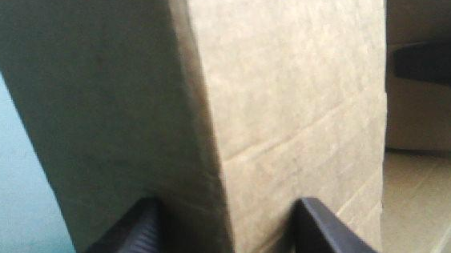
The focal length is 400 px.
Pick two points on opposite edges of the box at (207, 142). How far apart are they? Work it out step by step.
True span ≈ 14.4 cm
Opposite edges: (33, 142), (383, 142)
Span in the image = 383 - 33 = 350 px
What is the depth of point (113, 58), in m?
0.10
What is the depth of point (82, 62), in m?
0.11
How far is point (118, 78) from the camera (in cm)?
10.2
